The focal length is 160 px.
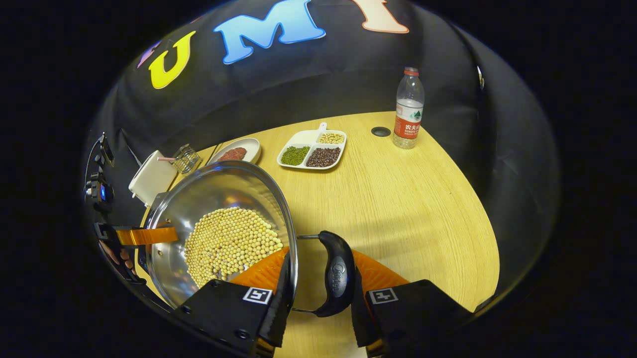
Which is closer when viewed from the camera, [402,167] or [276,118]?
[402,167]

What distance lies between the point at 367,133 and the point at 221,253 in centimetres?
45.1

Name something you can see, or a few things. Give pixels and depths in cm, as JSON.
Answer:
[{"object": "wooden table", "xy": [408, 199], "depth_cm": 24.8}]

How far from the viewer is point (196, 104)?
423mm

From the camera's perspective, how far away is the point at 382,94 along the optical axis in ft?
1.474

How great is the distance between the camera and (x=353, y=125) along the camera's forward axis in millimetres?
459

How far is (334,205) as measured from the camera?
27.4 centimetres

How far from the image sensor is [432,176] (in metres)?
0.267

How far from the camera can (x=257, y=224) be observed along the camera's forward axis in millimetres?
189

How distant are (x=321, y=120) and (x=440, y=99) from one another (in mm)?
483

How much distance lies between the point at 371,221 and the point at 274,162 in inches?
11.45

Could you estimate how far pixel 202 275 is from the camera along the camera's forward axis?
0.462 ft

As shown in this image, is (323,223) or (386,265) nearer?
(386,265)

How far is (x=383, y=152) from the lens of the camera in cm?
34.4

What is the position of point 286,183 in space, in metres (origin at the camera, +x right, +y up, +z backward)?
(-0.070, -0.002, -0.337)

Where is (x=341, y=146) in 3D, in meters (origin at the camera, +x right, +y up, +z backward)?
(0.052, 0.097, -0.364)

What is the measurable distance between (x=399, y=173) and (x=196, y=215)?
0.382m

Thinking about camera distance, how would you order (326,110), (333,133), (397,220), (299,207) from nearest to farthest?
(397,220)
(299,207)
(333,133)
(326,110)
